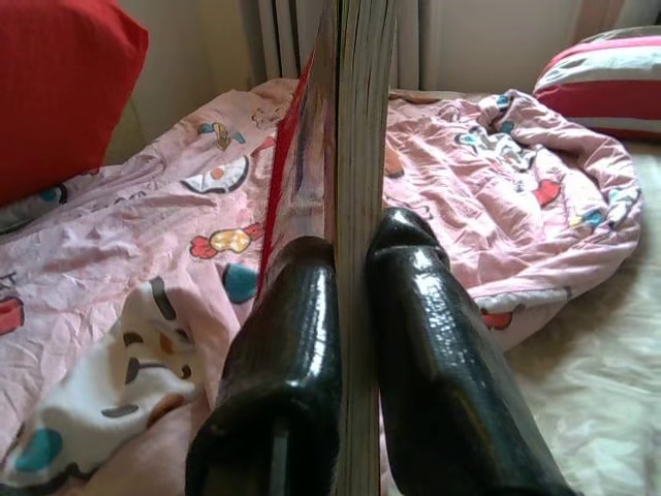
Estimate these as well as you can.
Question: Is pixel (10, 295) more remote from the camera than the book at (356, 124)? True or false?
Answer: true

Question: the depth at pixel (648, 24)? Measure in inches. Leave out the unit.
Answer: 37.0

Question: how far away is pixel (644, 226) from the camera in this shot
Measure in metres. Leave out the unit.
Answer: 0.525

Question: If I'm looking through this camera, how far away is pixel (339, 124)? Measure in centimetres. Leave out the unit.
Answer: 8.1

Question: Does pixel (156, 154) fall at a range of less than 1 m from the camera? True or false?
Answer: true

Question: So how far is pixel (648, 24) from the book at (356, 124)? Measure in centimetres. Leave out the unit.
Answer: 122.1

